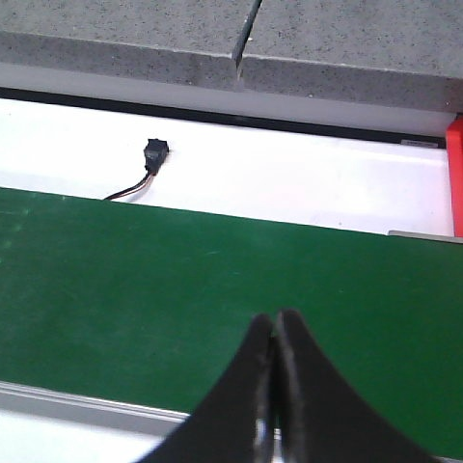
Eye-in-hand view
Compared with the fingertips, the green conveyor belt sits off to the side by 10.3 cm left.
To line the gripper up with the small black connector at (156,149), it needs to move 12.3 cm left.
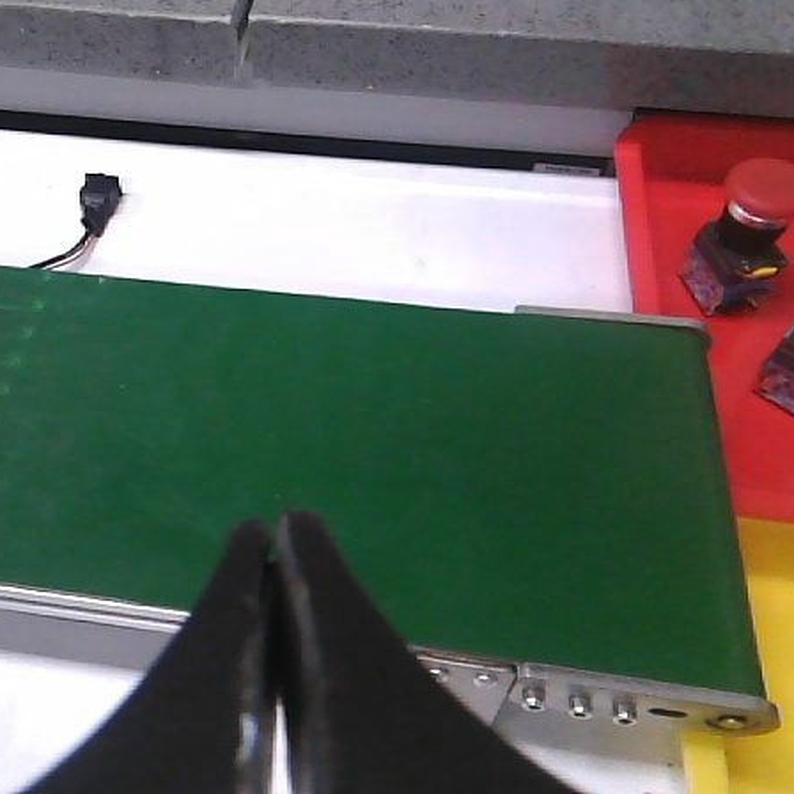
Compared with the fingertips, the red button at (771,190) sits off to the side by 22.1 cm right.
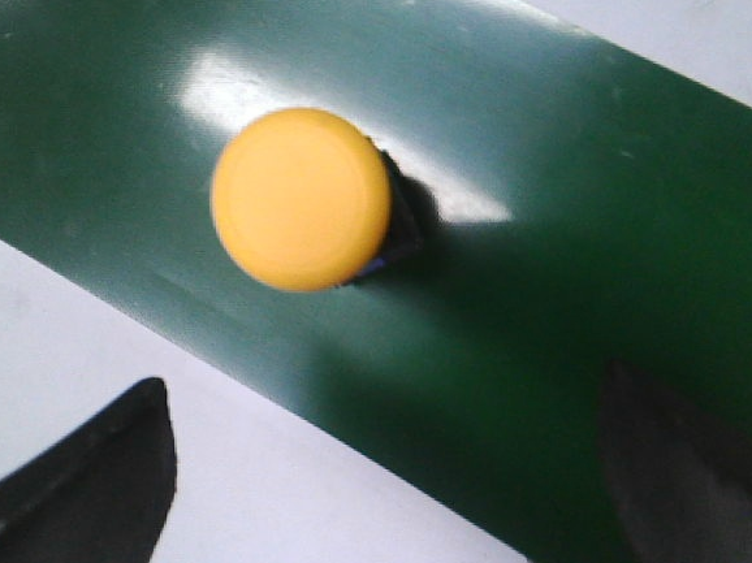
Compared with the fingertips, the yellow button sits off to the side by 1.7 cm left.
